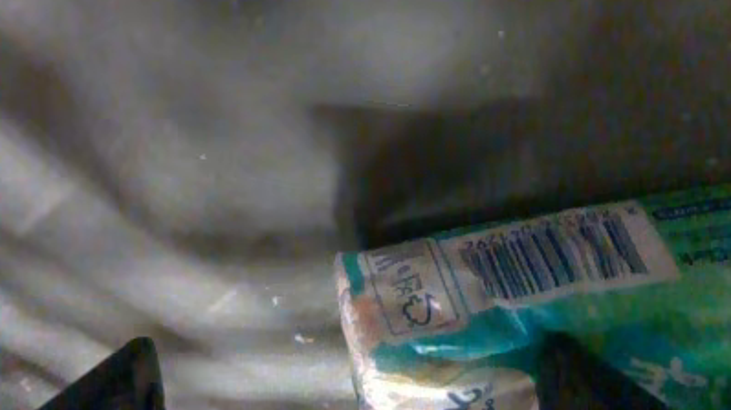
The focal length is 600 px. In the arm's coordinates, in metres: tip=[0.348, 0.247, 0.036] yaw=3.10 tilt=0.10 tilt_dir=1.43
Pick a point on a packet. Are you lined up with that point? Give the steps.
Packet: at (713, 286)
Where the gripper would land: (350, 367)
Gap right in the picture ~ 0.050 m
Gap up in the picture ~ 0.021 m
Picture right, in the arm's axes = (cos(yaw), sin(yaw)) = (cos(3.10), sin(3.10)) = (-0.999, 0.042)
Picture up, in the arm's axes = (-sin(yaw), cos(yaw)) = (-0.042, -0.999)
Move = gap right * picture right + gap up * picture up = 0.050 * (-0.999, 0.042) + 0.021 * (-0.042, -0.999) = (-0.051, -0.019) m
New position = tip + move = (0.348, 0.247) + (-0.051, -0.019) = (0.297, 0.228) m
Length of the move = sqrt((-0.051)**2 + (-0.019)**2) = 0.054 m
Lined up (within 0.02 m)? 0.054 >= 0.02, so no
